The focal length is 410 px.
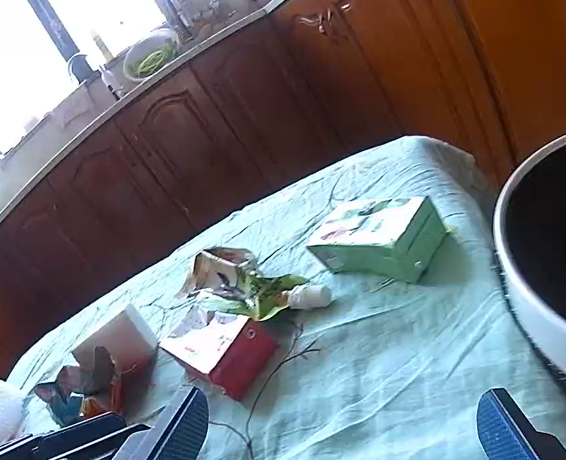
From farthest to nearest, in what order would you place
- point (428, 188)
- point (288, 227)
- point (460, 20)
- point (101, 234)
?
point (101, 234) > point (460, 20) > point (288, 227) > point (428, 188)

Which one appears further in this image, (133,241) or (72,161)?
(133,241)

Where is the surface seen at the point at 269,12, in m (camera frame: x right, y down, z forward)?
(-0.078, -0.847, 1.415)

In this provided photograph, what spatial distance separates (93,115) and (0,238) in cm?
76.6

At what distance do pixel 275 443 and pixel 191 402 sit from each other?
11.7 centimetres

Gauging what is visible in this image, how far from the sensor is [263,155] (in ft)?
5.297

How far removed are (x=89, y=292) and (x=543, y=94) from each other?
1676mm

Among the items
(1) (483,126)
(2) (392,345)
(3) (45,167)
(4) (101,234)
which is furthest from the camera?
(4) (101,234)

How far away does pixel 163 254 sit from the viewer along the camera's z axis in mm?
1612

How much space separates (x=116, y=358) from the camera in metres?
0.334

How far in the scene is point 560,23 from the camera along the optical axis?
1.461ft

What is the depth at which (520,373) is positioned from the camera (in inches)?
5.65

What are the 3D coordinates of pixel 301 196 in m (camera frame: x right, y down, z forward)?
(0.020, -0.036, 0.442)

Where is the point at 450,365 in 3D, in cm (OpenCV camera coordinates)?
(7.8, 6.3, 17.2)

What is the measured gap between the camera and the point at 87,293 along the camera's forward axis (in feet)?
5.107

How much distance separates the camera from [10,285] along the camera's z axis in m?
1.325

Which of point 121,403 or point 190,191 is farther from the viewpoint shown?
point 190,191

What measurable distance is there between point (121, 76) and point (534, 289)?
1994mm

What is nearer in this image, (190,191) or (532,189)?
(532,189)

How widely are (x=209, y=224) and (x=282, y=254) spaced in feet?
4.282

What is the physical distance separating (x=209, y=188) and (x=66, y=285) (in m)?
0.727

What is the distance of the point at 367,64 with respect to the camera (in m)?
1.076

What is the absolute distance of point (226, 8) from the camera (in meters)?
1.723
